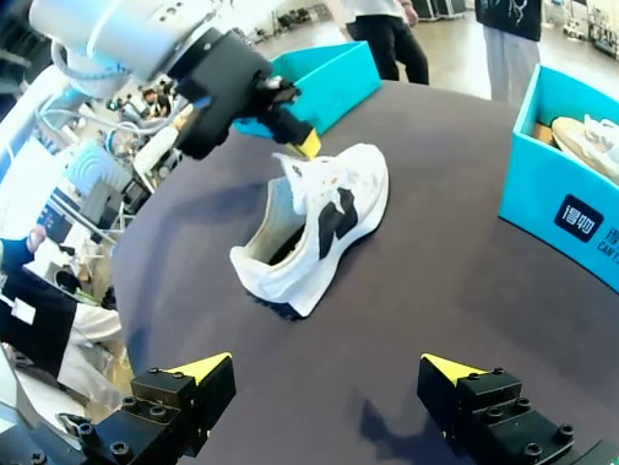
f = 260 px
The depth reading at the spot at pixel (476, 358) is 21.0cm.
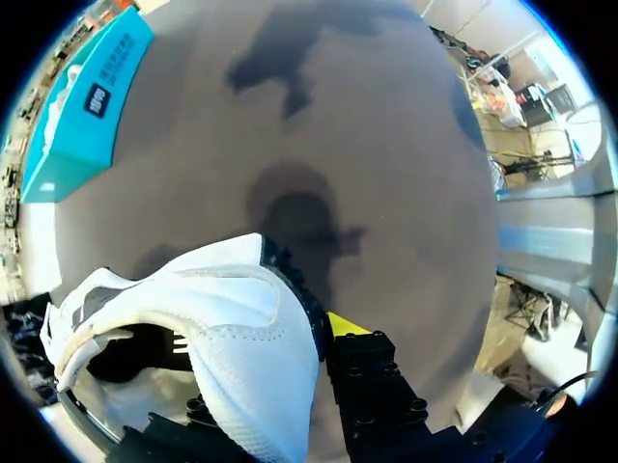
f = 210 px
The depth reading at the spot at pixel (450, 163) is 23.0cm.
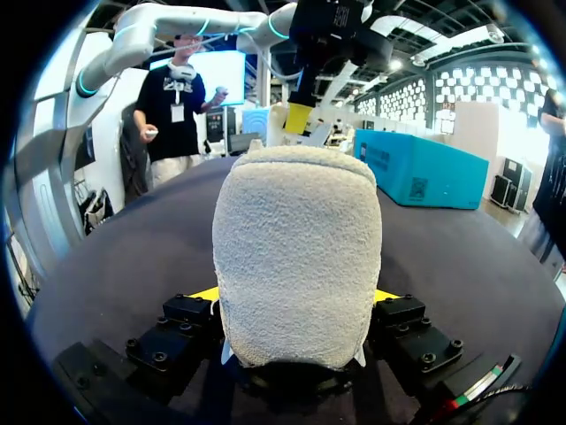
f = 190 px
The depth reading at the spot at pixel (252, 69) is 499.5cm.
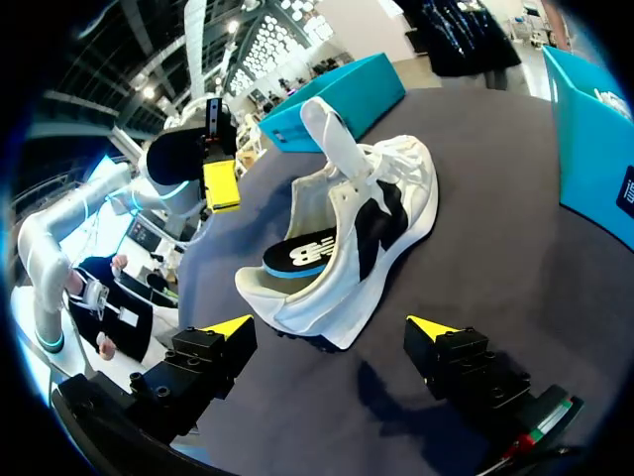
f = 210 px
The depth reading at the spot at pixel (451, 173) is 24.0cm.
